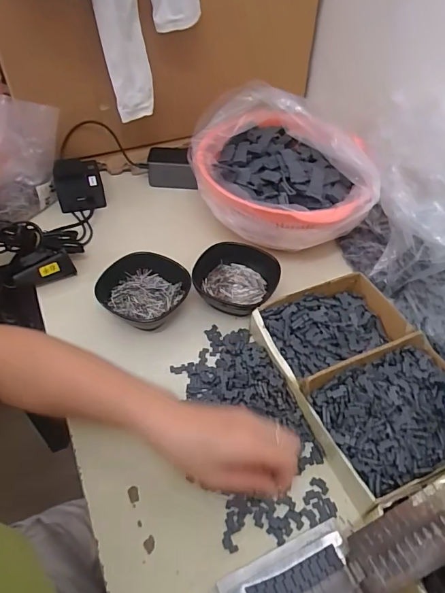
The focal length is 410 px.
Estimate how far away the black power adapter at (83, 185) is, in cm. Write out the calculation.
Edge pixels: (75, 158), (75, 212)
Actual size ≈ 8.9 cm
Size in pixels = 212 − 158 = 54 px
Distance = focal length × actual size / size in pixels = 410 × 8.9 / 54 = 67.6 cm
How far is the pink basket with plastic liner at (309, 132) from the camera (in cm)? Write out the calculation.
Edge pixels: (203, 117), (353, 228)
Actual size ≈ 27.8 cm
Size in pixels = √((353 − 203)² + (228 − 117)²) = 187 px
Distance = focal length × actual size / size in pixels = 410 × 27.8 / 187 = 61.0 cm
